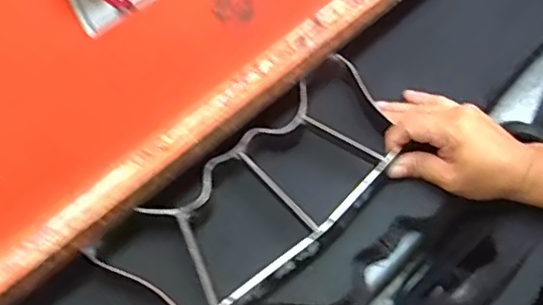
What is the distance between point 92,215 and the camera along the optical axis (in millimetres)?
468

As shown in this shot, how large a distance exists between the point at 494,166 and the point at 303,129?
173mm

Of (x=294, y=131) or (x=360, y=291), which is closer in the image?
(x=360, y=291)

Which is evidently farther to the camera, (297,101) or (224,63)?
(297,101)

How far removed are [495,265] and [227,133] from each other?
0.825 feet

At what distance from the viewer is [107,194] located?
1.549 ft

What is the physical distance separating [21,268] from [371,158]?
28.2 cm

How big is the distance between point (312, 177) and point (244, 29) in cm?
14.6

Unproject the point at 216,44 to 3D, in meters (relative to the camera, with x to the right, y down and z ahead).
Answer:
(-0.044, -0.088, 0.483)

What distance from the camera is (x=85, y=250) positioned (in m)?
0.48

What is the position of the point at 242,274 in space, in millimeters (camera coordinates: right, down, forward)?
(-23, 103, 505)

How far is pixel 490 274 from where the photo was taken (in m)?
0.47

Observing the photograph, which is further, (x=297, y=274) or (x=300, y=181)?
(x=300, y=181)

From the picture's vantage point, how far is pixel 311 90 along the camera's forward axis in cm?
58.0

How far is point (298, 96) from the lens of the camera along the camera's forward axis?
0.55 m

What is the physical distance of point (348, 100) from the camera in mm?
576

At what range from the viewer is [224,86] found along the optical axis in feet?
1.70

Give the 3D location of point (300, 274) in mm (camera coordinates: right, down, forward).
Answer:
(24, 99, 480)

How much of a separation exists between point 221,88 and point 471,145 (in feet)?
0.72

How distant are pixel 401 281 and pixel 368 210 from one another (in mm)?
85

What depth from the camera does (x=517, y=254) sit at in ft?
1.56
